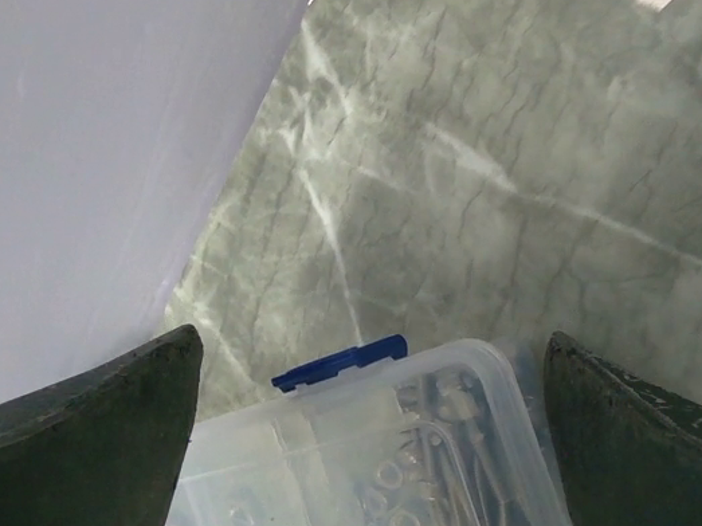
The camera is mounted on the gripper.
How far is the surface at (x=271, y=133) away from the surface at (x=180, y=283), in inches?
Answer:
2.7in.
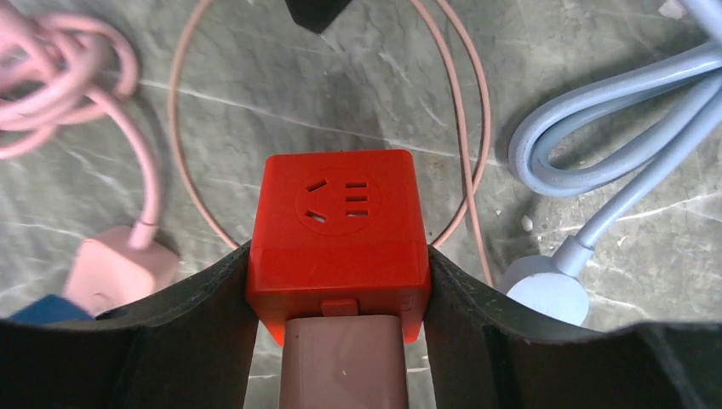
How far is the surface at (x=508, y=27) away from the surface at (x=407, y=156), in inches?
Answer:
3.1in.
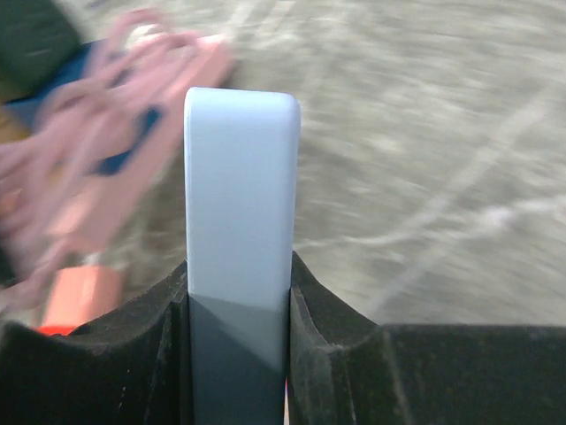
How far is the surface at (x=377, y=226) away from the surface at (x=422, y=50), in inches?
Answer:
5.2in.
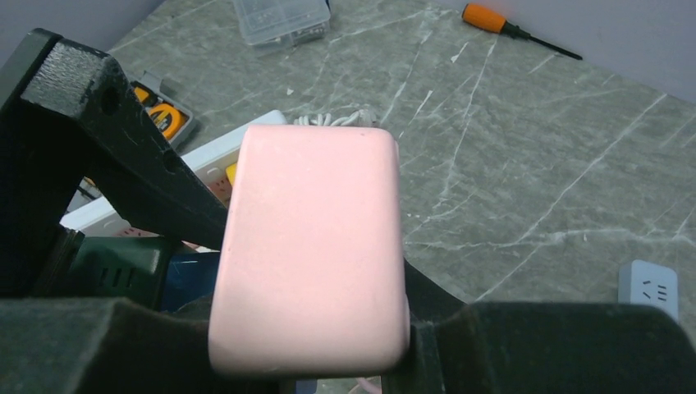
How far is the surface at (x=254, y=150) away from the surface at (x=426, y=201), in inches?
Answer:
15.6in.
